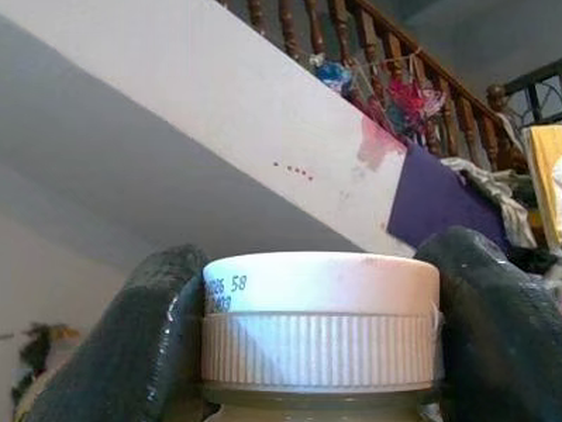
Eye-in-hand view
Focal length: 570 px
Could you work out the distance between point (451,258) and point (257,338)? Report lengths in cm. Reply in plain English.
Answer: Approximately 3.2 cm.
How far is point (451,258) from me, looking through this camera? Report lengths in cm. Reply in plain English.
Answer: I'd say 8.4 cm.
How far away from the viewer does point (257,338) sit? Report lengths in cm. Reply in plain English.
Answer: It's roughly 7.3 cm from the lens.
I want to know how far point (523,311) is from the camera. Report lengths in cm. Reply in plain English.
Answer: Its depth is about 6.8 cm.
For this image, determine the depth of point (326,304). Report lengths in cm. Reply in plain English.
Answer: The depth is 7.3 cm.
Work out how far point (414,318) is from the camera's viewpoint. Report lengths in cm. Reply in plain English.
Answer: Its depth is about 7.6 cm.
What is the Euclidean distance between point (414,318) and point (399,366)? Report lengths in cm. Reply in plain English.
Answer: Around 0.7 cm.
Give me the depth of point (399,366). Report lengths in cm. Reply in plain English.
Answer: I'd say 7.5 cm.
